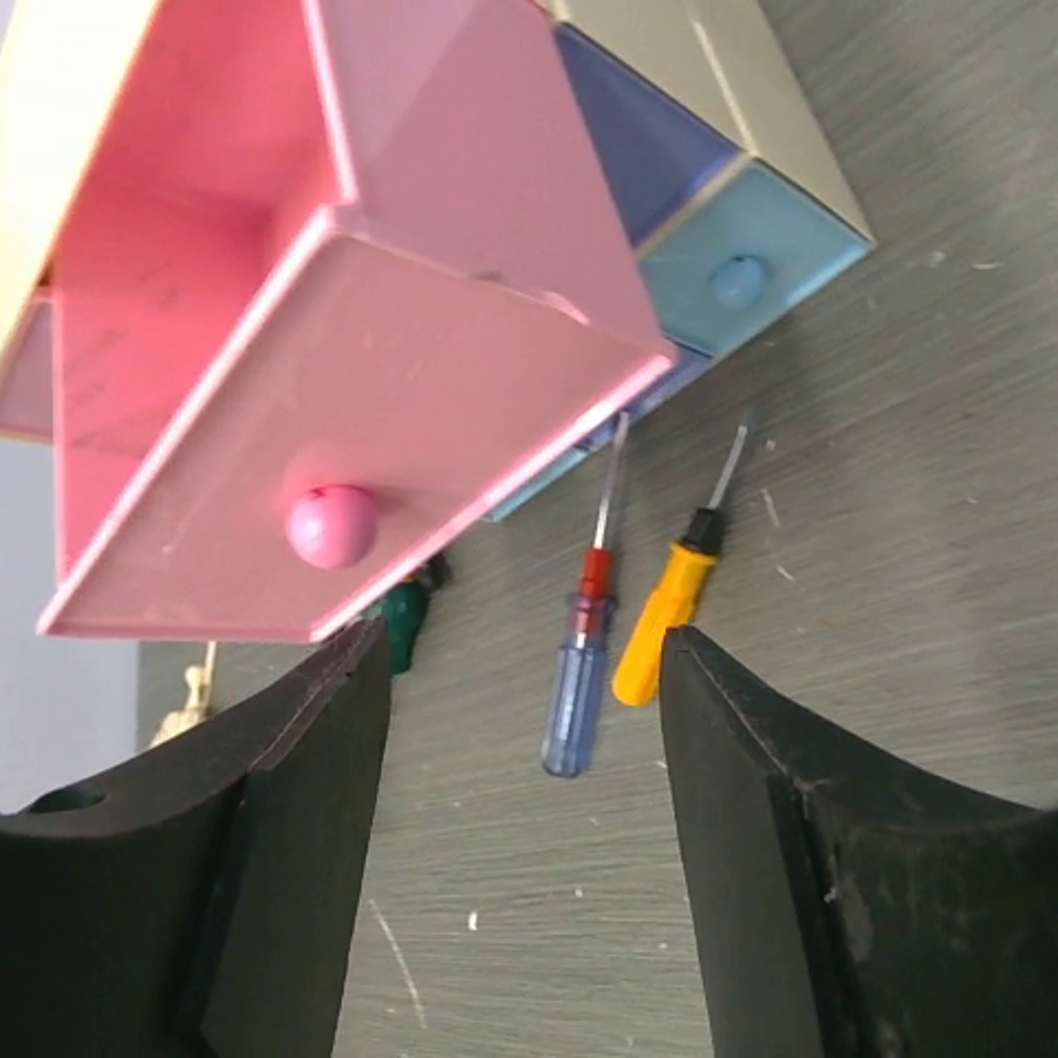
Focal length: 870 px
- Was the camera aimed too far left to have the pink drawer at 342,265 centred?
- no
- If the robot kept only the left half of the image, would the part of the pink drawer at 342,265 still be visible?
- yes
